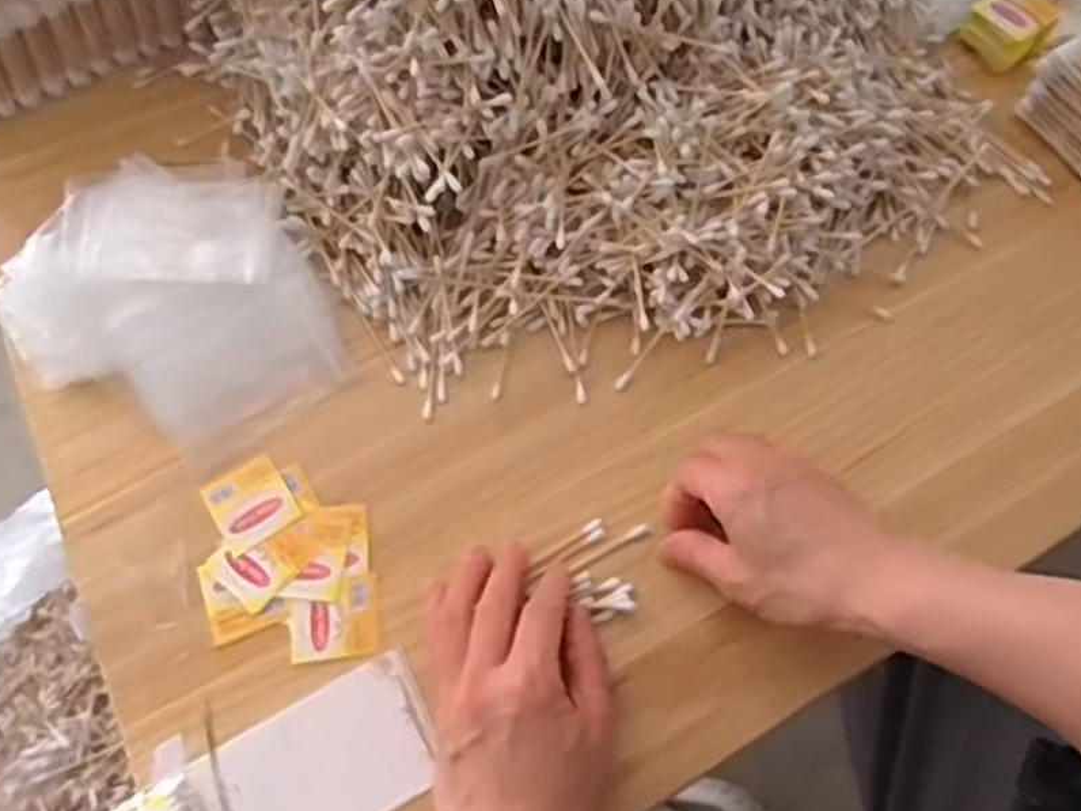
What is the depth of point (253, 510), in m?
0.47
